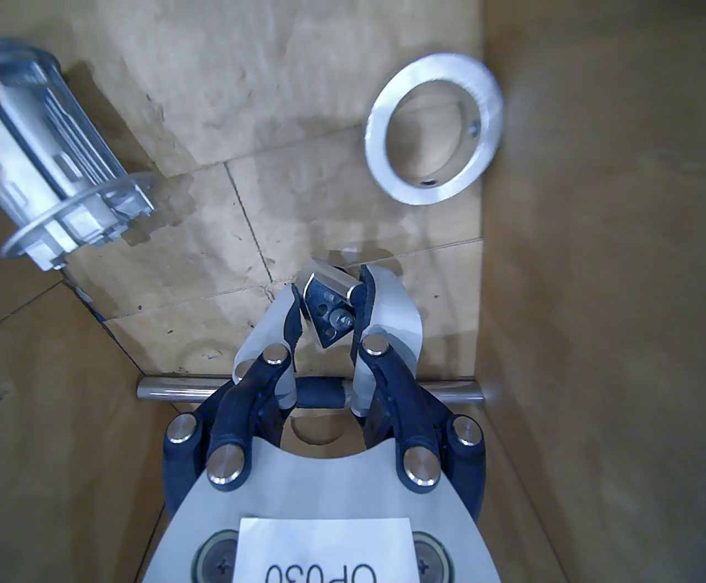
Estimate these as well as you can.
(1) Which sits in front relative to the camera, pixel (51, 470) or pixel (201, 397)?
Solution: Pixel (51, 470)
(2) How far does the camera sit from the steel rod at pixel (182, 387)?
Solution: 72.6 cm
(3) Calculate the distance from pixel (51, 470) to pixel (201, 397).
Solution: 31.5 cm
